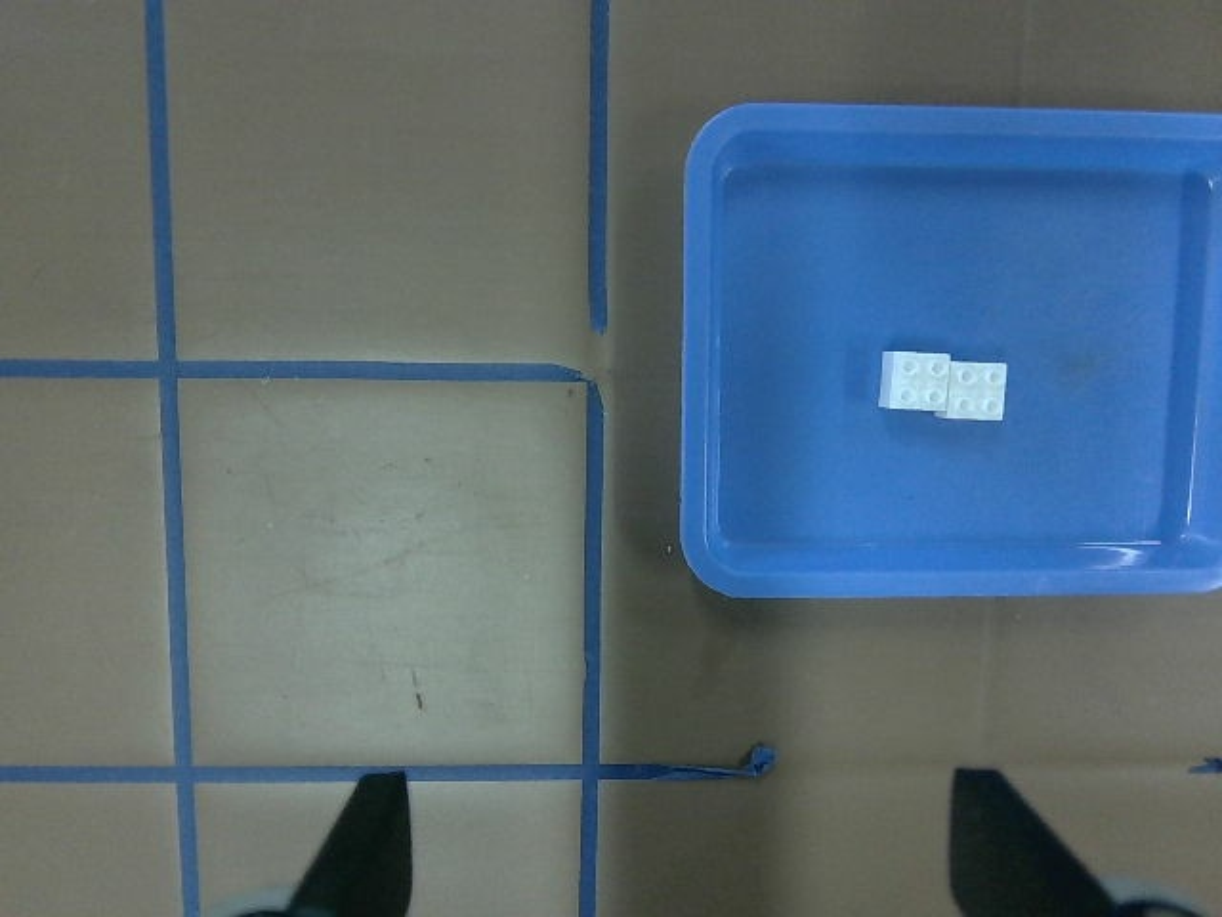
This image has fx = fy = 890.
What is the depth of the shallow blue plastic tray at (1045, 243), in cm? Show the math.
Actual size ≈ 26.3 cm
Edge pixels: (951, 109), (951, 593)
Apparent size = 593 - 109 = 484 px
Depth = focal length × actual size / apparent size = 890 × 26.3 / 484 = 48.4 cm
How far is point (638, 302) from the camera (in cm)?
50.4
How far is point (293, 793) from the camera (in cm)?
52.9
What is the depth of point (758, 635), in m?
0.530
